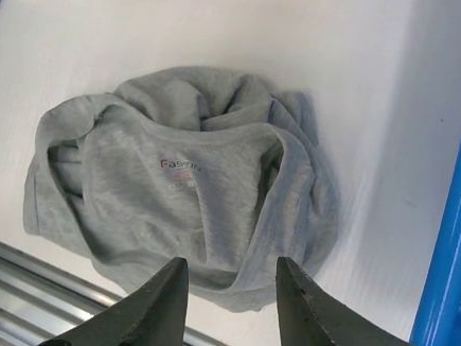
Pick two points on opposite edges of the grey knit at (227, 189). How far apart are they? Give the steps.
Actual size ≈ 25.1 cm
Endpoints: (35, 154), (335, 210)
Size in the image = √((335 - 35)² + (210 - 154)²) = 305 px
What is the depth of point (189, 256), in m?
0.316
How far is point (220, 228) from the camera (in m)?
0.305
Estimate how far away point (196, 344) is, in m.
0.389
